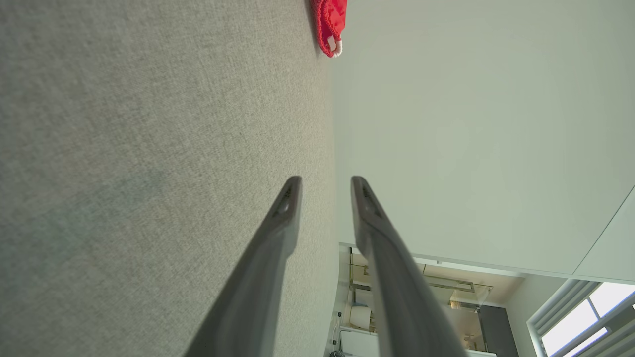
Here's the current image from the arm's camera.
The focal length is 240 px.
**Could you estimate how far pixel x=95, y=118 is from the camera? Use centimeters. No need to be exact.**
Close to 9 centimeters.

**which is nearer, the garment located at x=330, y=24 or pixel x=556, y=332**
It looks like the garment located at x=330, y=24 is nearer.

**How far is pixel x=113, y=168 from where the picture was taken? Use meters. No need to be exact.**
Pixel x=113, y=168 sits about 0.09 meters away.

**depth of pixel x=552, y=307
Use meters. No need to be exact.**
Pixel x=552, y=307 sits about 2.59 meters away.

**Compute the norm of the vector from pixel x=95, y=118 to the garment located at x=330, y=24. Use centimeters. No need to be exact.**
~23 centimeters

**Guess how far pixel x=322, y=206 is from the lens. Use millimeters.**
Around 351 millimeters.

